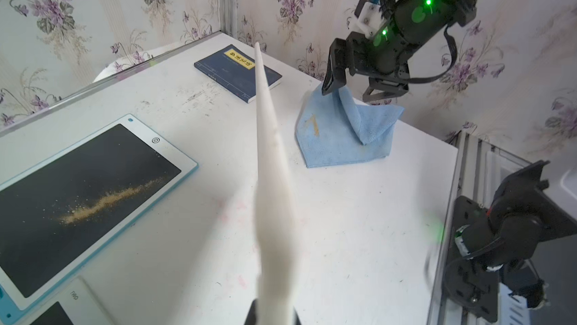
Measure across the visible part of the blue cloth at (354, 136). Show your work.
Actual size ≈ 20.5 cm
Opposite edges: (299, 118), (390, 148)
Size in the image = √((390 - 299)² + (148 - 118)²) = 96 px
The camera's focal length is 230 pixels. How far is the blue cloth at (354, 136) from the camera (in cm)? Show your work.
Depth = focal length · actual size / size in the image = 230 · 20.5 / 96 = 49.1 cm
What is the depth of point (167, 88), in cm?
52.2
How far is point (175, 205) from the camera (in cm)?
35.8
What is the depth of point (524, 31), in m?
0.430
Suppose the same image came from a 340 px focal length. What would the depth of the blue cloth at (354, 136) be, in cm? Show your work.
Depth = focal length · actual size / size in the image = 340 · 20.5 / 96 = 72.6 cm
